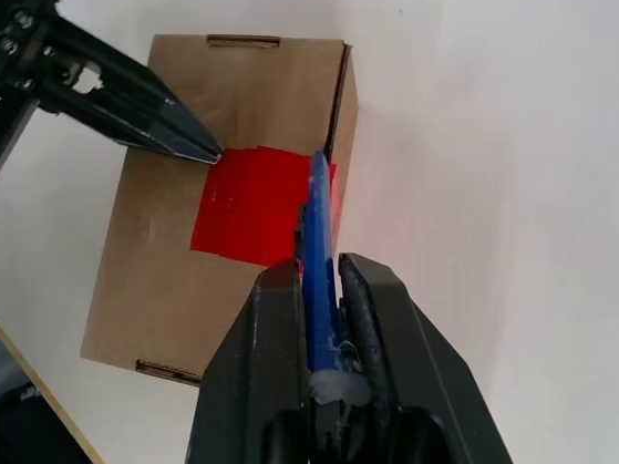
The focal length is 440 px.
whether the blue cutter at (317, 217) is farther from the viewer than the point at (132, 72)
No
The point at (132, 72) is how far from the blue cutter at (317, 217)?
About 0.091 meters
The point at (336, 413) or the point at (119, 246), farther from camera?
The point at (119, 246)
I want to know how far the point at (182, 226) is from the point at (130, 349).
About 0.048 meters
